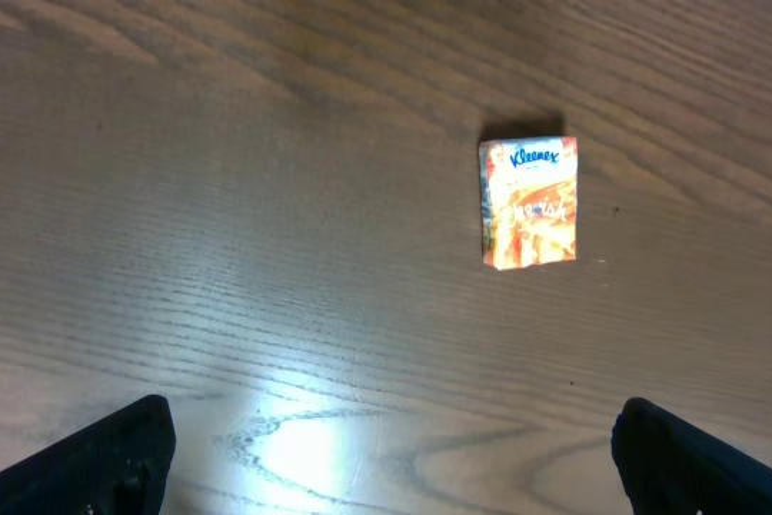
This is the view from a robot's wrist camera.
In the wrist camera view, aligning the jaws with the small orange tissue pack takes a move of 7.8 cm to the right and 0.4 cm up.
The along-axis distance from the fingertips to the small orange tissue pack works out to 18.7 cm.
